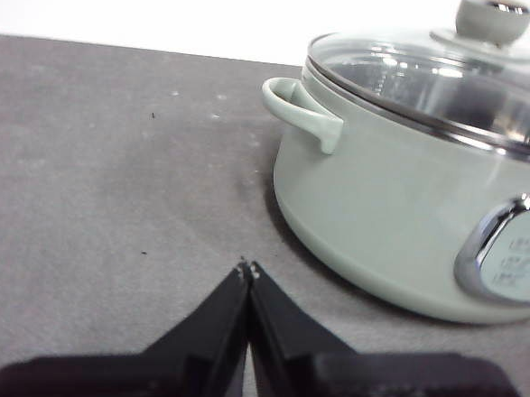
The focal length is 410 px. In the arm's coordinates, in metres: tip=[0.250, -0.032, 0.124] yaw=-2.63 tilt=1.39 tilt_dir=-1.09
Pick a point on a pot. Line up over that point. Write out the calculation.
Pot: pixel (402, 169)
Going straight down, the gripper lands: below the picture
Error right in the picture ~ 0.089 m
Error up in the picture ~ 0.106 m
Picture right, in the arm's axes = (cos(yaw), sin(yaw)) = (cos(-2.63), sin(-2.63)) = (-0.872, -0.490)
Picture up, in the arm's axes = (-sin(yaw), cos(yaw)) = (0.490, -0.872)
Move = error right * picture right + error up * picture up = 0.089 * (-0.872, -0.490) + 0.106 * (0.490, -0.872) = (-0.026, -0.136) m
New position = tip + move = (0.250, -0.032) + (-0.026, -0.136) = (0.224, -0.168) m
Distance to move = sqrt((-0.026)**2 + (-0.136)**2) = 0.138 m
Lined up to begin with (within 0.02 m)? 0.138 >= 0.02, so no
